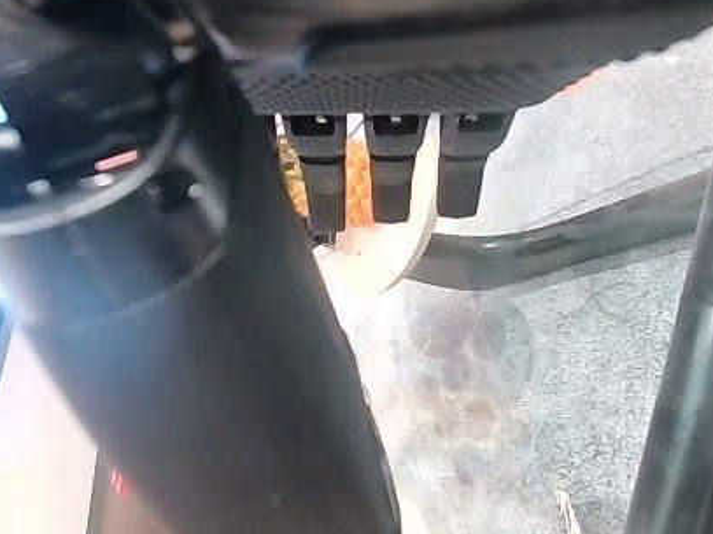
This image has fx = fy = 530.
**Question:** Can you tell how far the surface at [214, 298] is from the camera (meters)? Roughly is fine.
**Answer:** ~0.06 m.

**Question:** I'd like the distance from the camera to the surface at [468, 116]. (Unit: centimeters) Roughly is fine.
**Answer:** ~12 cm.

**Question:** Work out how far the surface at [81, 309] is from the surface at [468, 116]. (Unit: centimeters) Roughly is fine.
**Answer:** ~9 cm.

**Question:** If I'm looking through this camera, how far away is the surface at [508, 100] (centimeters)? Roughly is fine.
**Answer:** ~8 cm.

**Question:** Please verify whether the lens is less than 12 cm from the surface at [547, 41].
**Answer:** Yes.

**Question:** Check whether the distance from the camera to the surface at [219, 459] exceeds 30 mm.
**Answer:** Yes.

